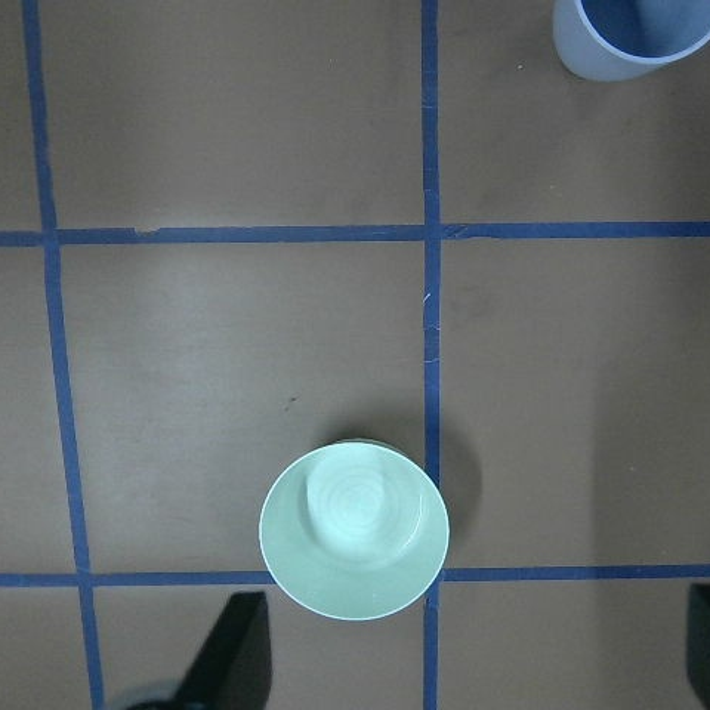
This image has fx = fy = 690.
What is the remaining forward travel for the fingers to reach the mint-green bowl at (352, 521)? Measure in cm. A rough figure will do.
Around 31 centimeters.
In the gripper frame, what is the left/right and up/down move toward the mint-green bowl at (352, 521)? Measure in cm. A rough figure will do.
Left by 6 centimeters / down by 9 centimeters.
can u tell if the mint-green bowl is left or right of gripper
Left.
